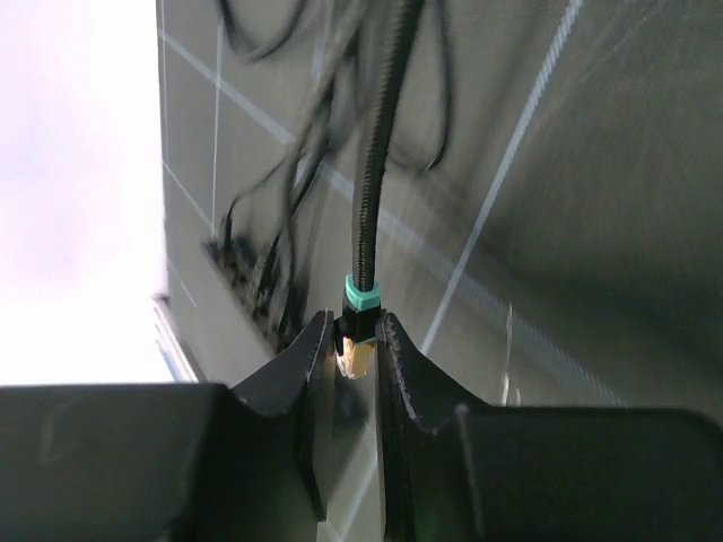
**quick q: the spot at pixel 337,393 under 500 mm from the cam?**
yes

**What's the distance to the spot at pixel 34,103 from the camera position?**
364 mm

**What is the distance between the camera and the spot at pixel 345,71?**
180 mm

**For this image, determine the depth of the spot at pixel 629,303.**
114 mm

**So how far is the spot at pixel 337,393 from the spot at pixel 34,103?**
354 mm

